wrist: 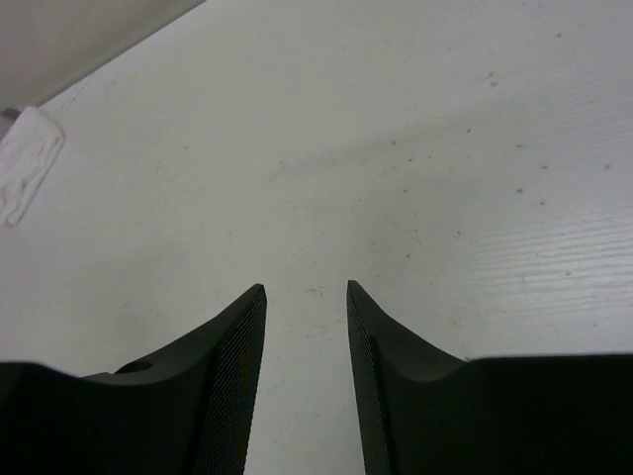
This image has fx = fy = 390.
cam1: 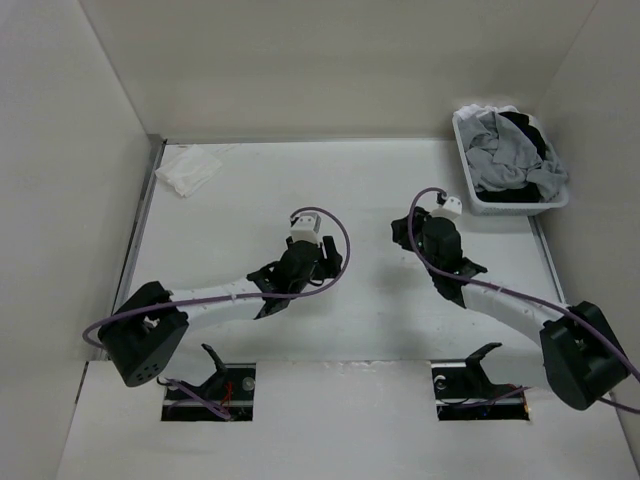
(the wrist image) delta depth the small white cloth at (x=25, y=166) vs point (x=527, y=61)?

32.2 centimetres.

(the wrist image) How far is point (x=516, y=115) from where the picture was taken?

24.7 centimetres.

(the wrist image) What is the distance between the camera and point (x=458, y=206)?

25.1 centimetres.

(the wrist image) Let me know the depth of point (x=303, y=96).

34.6 centimetres.

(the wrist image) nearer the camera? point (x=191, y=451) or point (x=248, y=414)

Point (x=191, y=451).

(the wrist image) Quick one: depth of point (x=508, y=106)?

25.1 centimetres.

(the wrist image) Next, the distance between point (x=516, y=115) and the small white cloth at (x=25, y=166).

65.3 centimetres.

